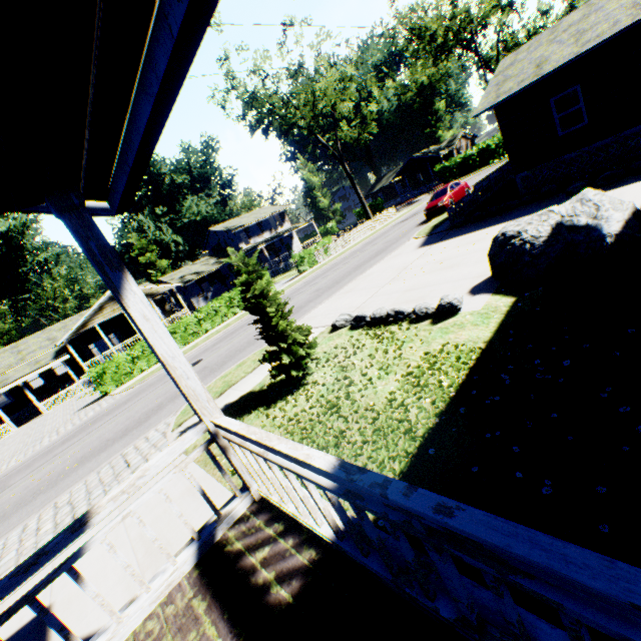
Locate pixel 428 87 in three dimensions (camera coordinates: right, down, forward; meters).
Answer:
(23.47, -50.77, 69.88)

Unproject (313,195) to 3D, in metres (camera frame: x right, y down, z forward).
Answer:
(-1.49, -28.50, 73.25)

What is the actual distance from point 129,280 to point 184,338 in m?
21.7

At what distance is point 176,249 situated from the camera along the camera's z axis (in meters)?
58.2

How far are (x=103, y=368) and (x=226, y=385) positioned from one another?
553 inches

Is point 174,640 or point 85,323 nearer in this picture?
point 174,640

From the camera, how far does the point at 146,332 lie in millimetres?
2990

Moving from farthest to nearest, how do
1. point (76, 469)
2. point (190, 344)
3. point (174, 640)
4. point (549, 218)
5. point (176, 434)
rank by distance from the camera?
point (190, 344)
point (76, 469)
point (176, 434)
point (549, 218)
point (174, 640)

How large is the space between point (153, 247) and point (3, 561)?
177 feet

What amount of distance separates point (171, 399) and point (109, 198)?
10859mm

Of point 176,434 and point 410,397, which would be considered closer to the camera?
point 410,397

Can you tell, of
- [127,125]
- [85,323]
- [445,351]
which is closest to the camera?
[127,125]

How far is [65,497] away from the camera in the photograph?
28.3 feet

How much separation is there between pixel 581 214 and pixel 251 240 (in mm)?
44042

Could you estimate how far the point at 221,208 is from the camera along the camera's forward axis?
56.9 m

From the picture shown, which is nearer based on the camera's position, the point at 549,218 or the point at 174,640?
the point at 174,640

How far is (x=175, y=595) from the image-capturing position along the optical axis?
113 inches

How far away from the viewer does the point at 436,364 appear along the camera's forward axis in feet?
20.3

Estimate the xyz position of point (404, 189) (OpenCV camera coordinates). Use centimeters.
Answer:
(1622, -2535, 6216)

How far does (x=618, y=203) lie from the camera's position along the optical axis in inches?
274

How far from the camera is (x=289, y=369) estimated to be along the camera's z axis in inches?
314

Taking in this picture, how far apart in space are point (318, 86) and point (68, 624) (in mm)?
42399

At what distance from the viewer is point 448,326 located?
290 inches
